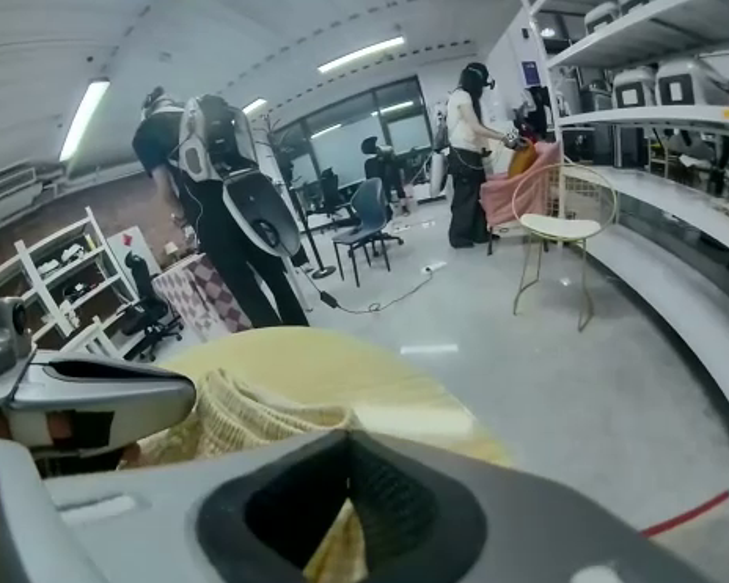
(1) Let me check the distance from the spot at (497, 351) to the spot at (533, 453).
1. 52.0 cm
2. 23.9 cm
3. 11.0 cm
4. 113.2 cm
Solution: 1.
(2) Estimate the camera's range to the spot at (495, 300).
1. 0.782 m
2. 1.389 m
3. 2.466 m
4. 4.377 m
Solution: 2.
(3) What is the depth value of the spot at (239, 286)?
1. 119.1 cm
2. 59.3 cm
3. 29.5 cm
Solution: 1.
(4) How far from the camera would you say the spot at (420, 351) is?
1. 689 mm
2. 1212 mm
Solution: 2.
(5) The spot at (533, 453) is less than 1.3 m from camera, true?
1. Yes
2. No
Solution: 1.
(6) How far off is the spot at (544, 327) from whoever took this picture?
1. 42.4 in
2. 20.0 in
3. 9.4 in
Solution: 1.
